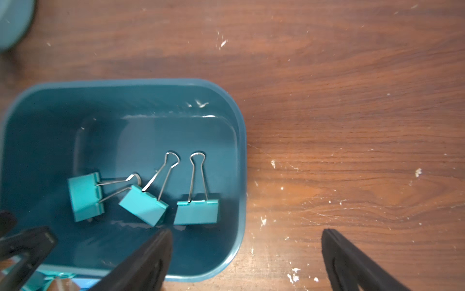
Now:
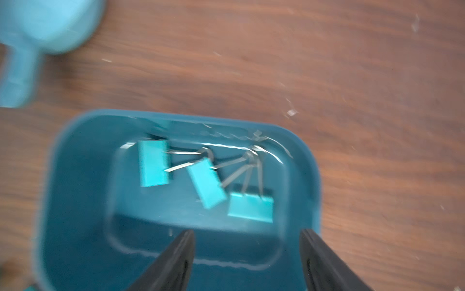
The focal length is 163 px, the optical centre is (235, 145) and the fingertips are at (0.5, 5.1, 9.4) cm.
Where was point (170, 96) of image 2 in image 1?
[110, 60]
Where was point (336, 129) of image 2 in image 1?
[268, 46]
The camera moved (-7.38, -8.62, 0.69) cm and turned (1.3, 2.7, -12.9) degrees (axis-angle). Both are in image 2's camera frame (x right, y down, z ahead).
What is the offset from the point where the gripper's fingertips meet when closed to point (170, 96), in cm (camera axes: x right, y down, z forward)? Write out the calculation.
In image 1: (110, 60)
Lens distortion: small
With the camera's turn undone = (110, 60) rotated by (-1.3, -2.7, 12.9) degrees = (122, 35)
Shift in y = 35 − 96 = -61 px
Pixels from centre = 35 − 145 = -110 px
Depth = (focal length × move down − pixels from centre × move ahead) ÷ shift = (163 × (-8.62) − (-110) × 0.69) ÷ (-61) = (-1405.06 − (-75.9)) ÷ (-61) = -1329.16 ÷ (-61) = 21.8 cm
Right of the camera ≈ -8.7 cm
Down from the camera ≈ -6.2 cm
Offset = (right, down, depth) − fingertips = (-8.7, -6.2, 21.8) − (0.5, 5.1, 9.4) = (-9.2, -11.3, 12.4) cm
Between the fingers? no
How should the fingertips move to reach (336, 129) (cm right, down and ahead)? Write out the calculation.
In image 1: (268, 46)
Lens distortion: small, but non-square pixels can throw off triangulation
Depth by eye ≈ 21.7 cm
Right of the camera = (x − centre x) × depth ÷ focal length = (336 − 235) × 21.7 ÷ 163 = 13.4 cm
Down from the camera = (y − centre y) × depth ÷ focal length = (129 − 145) × 21.7 ÷ 163 = -2.1 cm
Offset = (right, down, depth) − fingertips = (13.4, -2.1, 21.7) − (0.5, 5.1, 9.4) = (12.9, -7.2, 12.3) cm
Between the fingers? no
